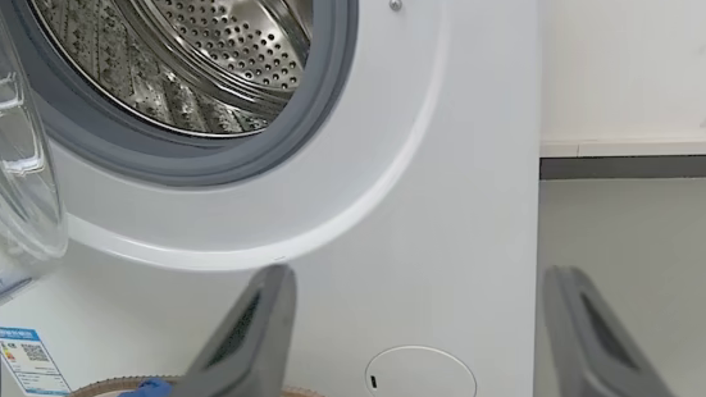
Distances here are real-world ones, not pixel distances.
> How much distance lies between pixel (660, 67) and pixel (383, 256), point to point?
Estimated: 68.9 cm.
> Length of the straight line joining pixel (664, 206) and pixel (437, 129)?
I get 69.0 cm.
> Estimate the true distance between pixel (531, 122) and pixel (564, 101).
Roughly 64.9 cm.
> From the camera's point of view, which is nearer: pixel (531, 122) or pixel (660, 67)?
I'd say pixel (531, 122).
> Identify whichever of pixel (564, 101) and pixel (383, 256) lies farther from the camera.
Pixel (564, 101), by depth.
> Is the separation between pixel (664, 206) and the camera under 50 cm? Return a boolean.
False
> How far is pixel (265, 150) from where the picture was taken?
Roughly 54.4 cm from the viewpoint.
